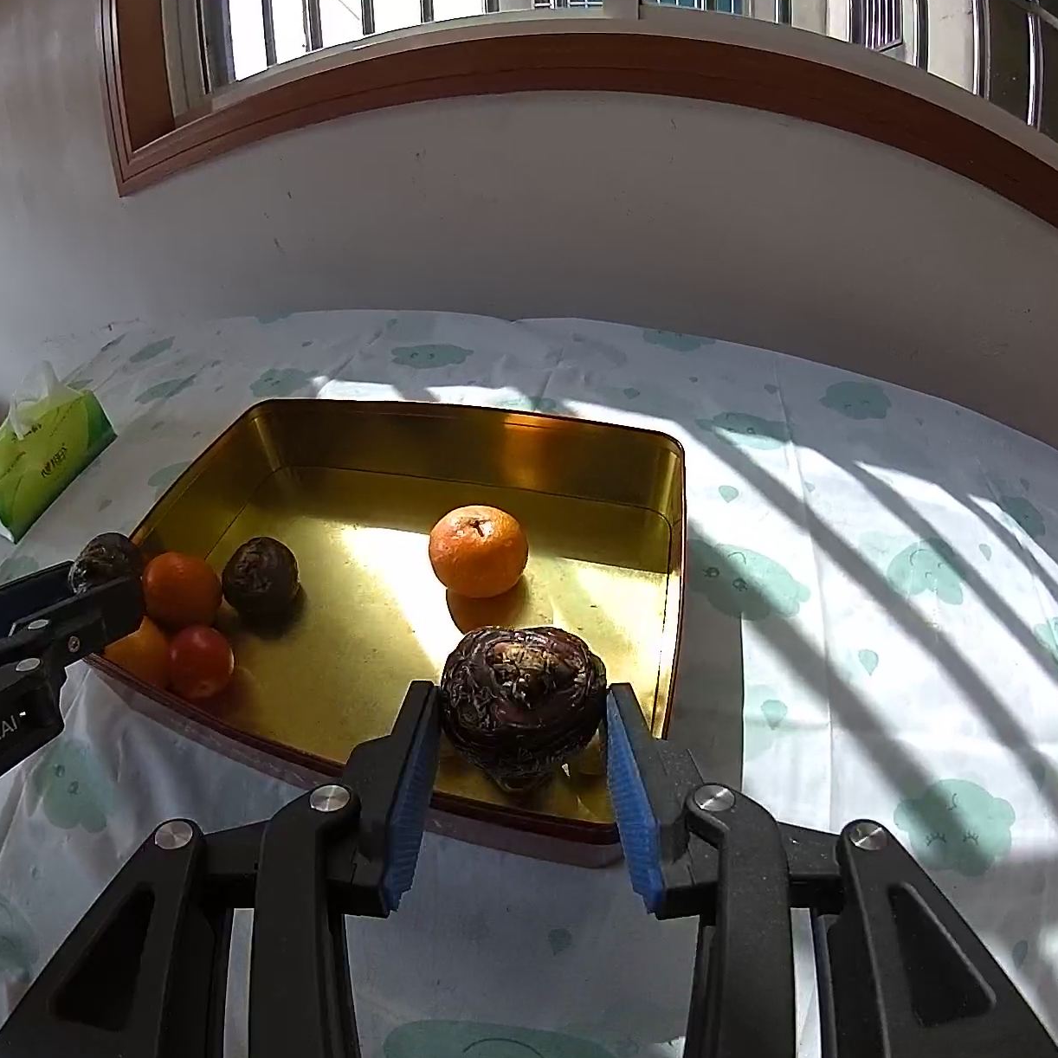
Question: Suppose the image is cut down the middle and the two halves trade places. Would the tomato at (203,659) then sit in the right-hand half?
1: no 2: yes
Answer: 2

Question: Compared with the right side of the image, does the left side show less or more of the tomato at (203,659)?
1: more 2: less
Answer: 1

